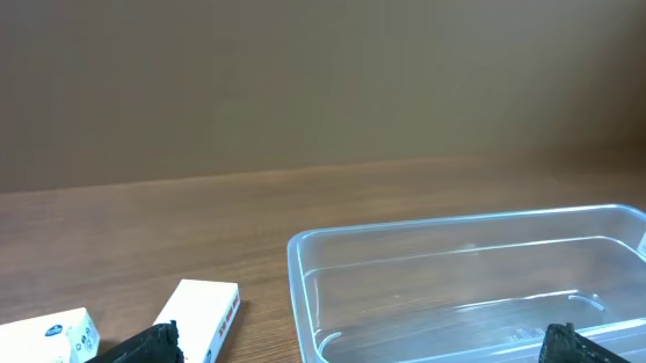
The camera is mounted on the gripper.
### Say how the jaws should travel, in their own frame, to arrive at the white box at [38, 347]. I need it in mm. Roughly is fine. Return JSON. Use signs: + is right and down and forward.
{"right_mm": -214, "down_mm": 118, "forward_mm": 110}

